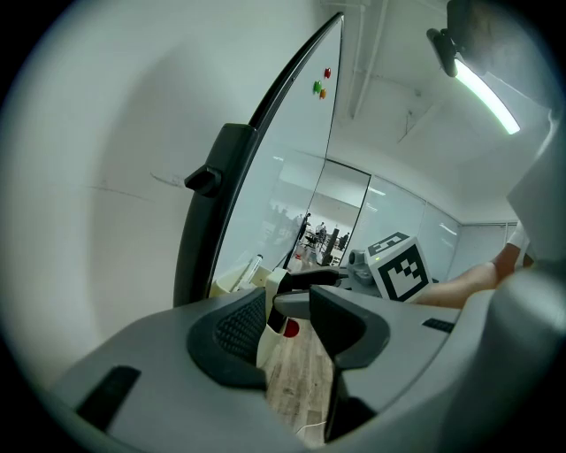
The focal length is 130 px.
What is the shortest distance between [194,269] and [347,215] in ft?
10.387

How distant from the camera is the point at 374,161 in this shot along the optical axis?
193.8cm

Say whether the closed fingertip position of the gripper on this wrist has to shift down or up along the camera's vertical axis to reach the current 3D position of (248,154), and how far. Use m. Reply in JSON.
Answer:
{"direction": "up", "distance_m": 0.111}

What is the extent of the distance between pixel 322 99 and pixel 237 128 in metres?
0.367

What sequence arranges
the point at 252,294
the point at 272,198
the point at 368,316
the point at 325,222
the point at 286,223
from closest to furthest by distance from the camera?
the point at 368,316 → the point at 252,294 → the point at 272,198 → the point at 286,223 → the point at 325,222

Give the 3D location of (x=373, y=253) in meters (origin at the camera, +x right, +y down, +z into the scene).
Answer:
(0.109, 0.039, 0.142)

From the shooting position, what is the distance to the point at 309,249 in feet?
11.325

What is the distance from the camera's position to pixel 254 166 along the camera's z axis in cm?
14.8

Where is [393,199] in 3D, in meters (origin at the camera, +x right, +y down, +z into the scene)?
(1.784, -0.361, 1.799)

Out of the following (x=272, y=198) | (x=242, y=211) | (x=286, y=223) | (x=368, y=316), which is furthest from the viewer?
(x=286, y=223)

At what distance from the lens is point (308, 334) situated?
1067 millimetres

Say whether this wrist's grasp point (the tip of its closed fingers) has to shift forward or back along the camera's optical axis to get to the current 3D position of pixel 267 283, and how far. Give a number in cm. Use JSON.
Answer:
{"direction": "forward", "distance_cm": 5.7}

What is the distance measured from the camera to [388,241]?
146mm

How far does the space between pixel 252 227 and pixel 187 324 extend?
0.169 metres

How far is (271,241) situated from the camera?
0.360 meters

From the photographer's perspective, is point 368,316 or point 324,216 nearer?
point 368,316

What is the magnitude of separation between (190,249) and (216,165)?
75 mm

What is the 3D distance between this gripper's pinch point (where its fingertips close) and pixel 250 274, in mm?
131

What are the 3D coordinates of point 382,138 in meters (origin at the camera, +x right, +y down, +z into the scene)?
(1.741, -1.476, 1.821)

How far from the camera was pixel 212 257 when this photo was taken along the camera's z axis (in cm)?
10.9

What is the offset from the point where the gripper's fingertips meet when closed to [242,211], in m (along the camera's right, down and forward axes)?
(-0.060, -0.066, 0.054)

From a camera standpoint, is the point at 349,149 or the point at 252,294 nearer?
the point at 252,294

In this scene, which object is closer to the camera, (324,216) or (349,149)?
(349,149)

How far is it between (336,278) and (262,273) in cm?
13.3

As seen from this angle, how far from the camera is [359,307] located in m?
0.066

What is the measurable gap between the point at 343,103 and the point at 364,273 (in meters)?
2.761

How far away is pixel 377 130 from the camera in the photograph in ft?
5.929
